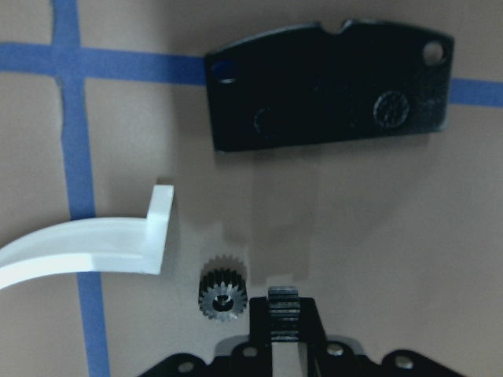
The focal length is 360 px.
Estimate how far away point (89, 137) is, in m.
0.136
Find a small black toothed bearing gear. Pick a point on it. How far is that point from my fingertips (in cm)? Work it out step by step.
Where the fingertips would meet: pixel (281, 320), depth ≈ 16.0 cm
Small black toothed bearing gear: pixel (222, 287), depth ≈ 15.5 cm
Ahead = object depth − fingertip depth = 15.5 − 16.0 = -0.5 cm
Right of the fingertips ≈ -2.6 cm
Down from the fingertips ≈ -1.6 cm
Total distance = √(ahead² + right² + down²) = √((-0.5)² + (-2.6)² + (-1.6)²) = 3.1 cm
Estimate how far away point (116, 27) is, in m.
0.124
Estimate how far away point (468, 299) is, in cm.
18.7
